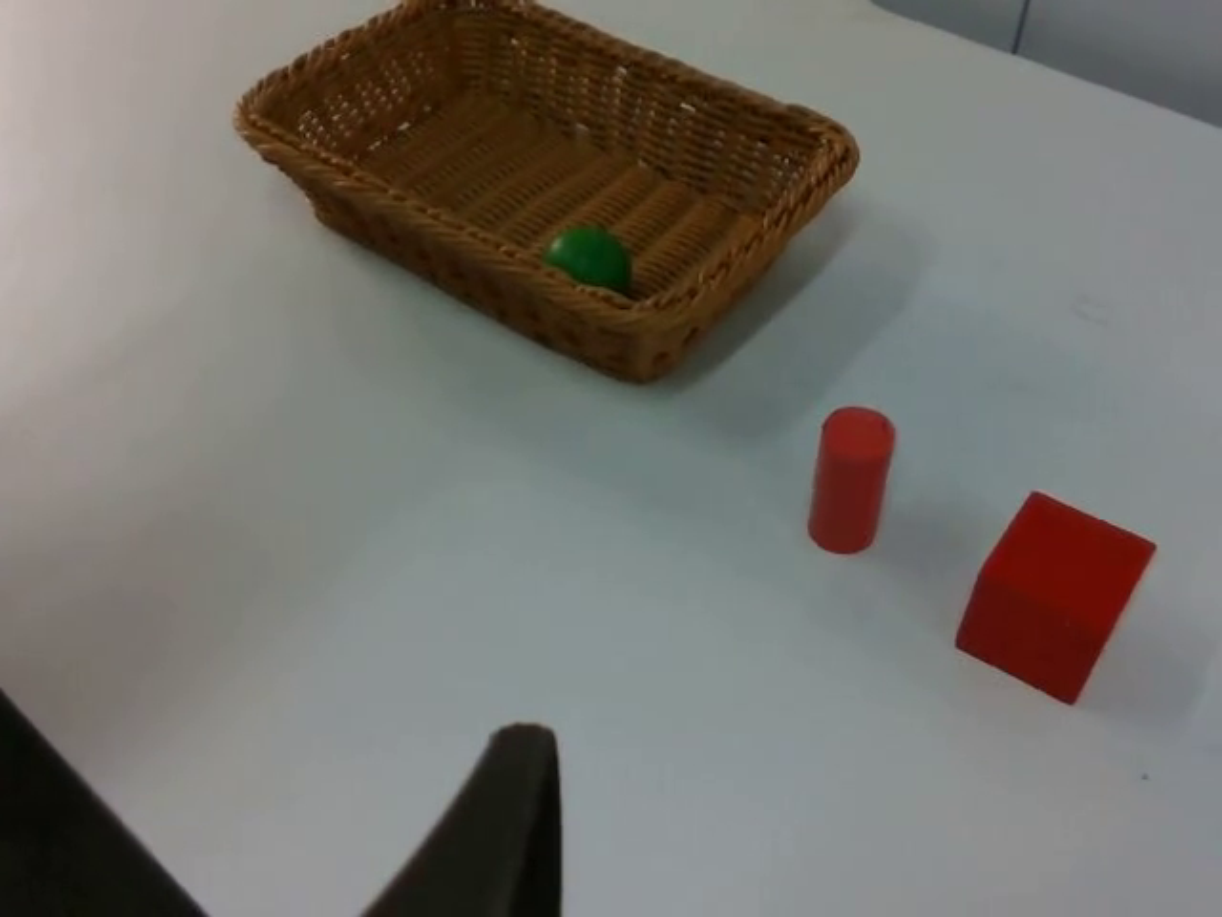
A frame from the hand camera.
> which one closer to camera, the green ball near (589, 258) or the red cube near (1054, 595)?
The red cube.
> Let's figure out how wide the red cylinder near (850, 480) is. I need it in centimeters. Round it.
3 centimeters.
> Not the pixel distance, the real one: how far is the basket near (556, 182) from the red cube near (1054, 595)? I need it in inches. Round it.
15 inches.
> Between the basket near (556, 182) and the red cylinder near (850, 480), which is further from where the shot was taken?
The basket.
